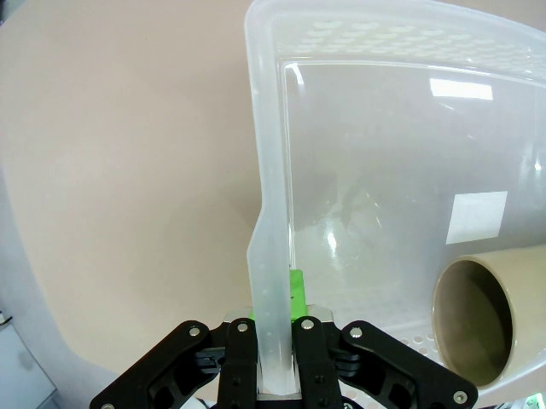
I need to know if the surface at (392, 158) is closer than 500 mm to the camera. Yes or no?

yes

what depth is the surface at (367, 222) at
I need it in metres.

0.228

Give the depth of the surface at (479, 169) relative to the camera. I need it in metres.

0.197

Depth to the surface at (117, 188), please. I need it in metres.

0.293

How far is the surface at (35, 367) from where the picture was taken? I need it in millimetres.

545

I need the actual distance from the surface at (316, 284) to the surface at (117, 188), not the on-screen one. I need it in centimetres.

21.9

